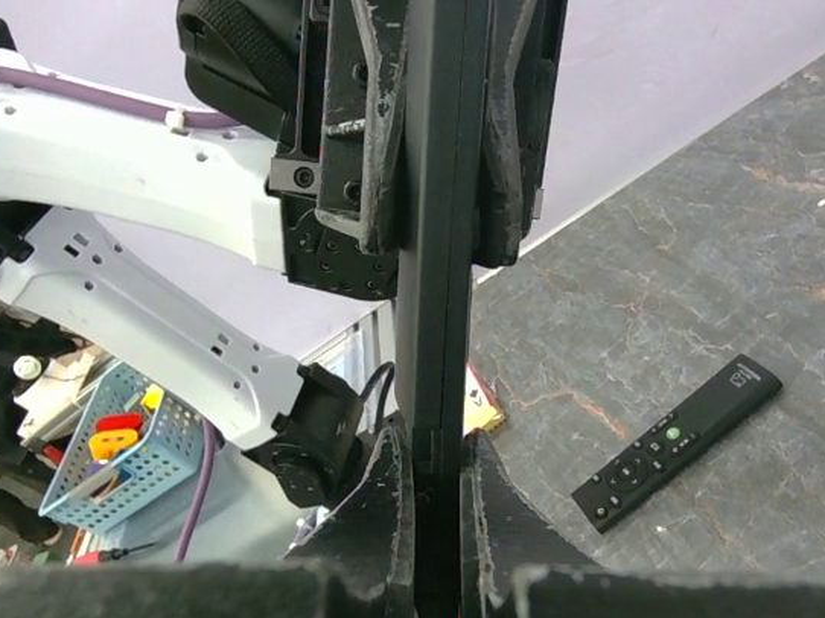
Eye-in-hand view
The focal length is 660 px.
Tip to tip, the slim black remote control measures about 14.9 centimeters.
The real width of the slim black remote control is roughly 3.4 centimeters.
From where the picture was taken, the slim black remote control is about 42.4 centimeters away.
